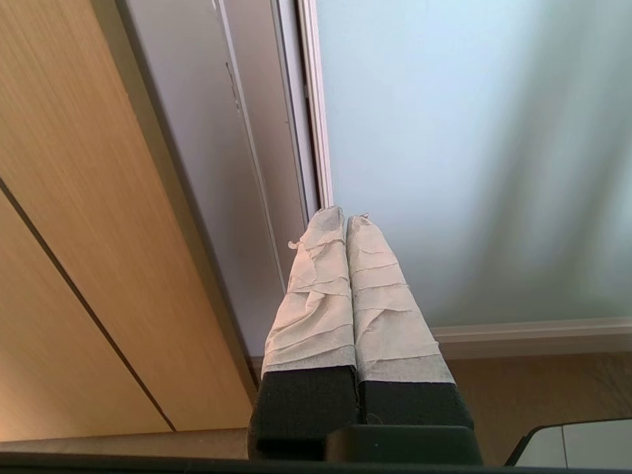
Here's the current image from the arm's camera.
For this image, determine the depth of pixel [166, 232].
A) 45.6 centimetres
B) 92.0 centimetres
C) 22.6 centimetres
A)
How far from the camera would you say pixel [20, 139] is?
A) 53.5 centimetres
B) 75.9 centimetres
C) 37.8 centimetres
C)
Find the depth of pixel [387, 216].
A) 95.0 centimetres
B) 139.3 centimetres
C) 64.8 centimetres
C)
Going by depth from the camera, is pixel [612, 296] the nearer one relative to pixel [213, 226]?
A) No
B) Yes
A)
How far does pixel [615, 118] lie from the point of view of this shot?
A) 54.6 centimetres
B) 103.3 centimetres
A)
